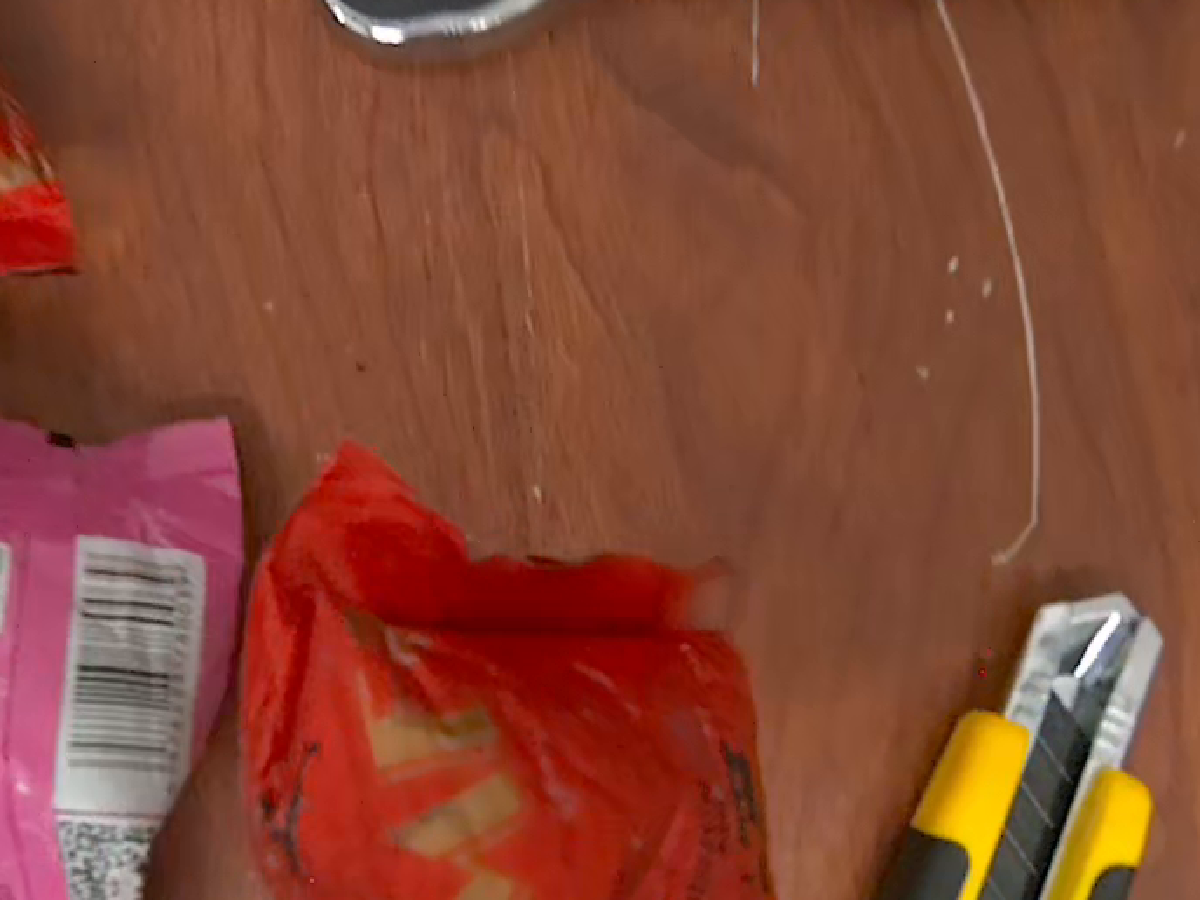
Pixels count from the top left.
Q1. Is the white barcode label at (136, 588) narrow enough to fit between the fingers when they open to 1 inch? Reply YES or NO.
A1. YES

Q2. To be horizontally centred in the wrist-camera photo, does the white barcode label need to move right or left?
A2. right

